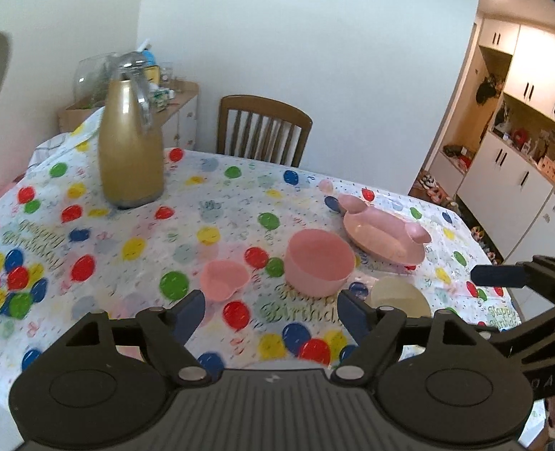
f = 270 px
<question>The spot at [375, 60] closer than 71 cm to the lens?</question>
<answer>No</answer>
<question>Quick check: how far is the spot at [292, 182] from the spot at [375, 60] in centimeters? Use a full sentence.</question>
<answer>The spot at [292, 182] and the spot at [375, 60] are 87.8 cm apart.</answer>
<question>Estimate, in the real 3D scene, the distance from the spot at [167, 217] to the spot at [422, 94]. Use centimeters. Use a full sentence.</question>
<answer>As the crow flies, the spot at [167, 217] to the spot at [422, 94] is 132.2 cm.</answer>
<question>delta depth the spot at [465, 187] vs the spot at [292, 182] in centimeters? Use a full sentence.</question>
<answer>From the camera, the spot at [465, 187] is more distant than the spot at [292, 182] by 161.3 cm.</answer>
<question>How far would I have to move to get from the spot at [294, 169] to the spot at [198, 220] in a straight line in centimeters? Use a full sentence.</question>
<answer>The segment joining the spot at [294, 169] and the spot at [198, 220] has a length of 31.7 cm.</answer>
